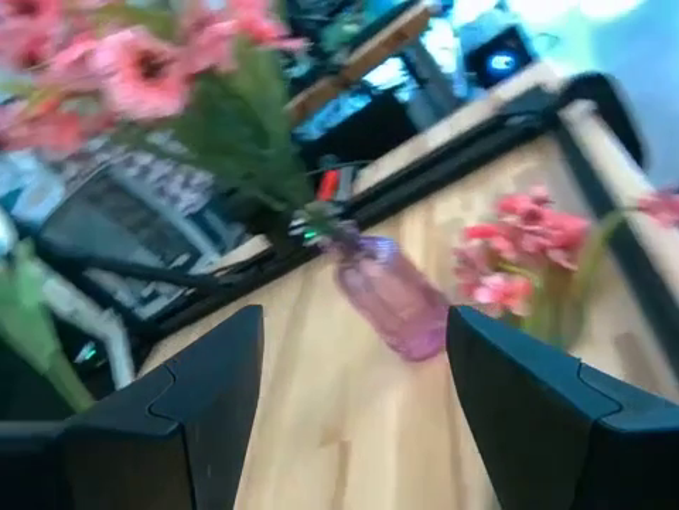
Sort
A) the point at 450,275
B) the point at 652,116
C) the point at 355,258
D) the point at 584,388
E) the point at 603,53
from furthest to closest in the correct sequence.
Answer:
the point at 603,53 → the point at 652,116 → the point at 450,275 → the point at 355,258 → the point at 584,388

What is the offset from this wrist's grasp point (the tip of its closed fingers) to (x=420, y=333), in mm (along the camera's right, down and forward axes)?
(60, 46, 268)

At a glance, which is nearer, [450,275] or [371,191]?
[450,275]

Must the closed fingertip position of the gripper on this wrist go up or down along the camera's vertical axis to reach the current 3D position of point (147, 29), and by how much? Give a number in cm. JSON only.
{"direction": "up", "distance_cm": 10.4}

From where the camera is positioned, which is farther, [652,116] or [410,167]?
[652,116]

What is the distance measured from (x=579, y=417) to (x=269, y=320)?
572 mm

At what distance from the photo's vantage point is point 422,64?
4.997ft

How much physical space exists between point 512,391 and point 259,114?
200mm

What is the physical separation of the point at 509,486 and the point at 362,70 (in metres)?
1.63

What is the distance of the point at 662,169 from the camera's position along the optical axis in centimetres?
148.7

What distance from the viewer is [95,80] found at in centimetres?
17.3

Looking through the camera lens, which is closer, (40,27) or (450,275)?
(40,27)

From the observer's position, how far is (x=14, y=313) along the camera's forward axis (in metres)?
0.39

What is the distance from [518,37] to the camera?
6.296 feet

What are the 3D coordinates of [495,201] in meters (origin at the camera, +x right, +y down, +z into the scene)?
(0.160, -0.055, 0.477)

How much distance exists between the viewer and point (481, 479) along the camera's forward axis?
287mm

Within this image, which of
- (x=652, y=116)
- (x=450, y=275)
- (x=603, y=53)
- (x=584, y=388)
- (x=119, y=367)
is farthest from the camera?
(x=603, y=53)

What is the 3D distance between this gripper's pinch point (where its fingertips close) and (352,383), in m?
0.33

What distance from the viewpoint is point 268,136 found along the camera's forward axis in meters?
0.25

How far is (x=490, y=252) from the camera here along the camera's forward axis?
1.211 ft

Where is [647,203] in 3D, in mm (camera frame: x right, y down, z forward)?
(193, -32, 292)

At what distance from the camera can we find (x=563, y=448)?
6.6 centimetres

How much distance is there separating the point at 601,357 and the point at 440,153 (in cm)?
35.4

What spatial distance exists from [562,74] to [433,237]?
0.859 feet

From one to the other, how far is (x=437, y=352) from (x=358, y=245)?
11.3cm

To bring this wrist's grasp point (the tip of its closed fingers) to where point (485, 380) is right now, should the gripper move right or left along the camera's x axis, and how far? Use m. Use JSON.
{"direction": "right", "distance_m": 0.021}

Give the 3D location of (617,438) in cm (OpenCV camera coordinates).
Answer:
(3.4, 2.2, 5.6)
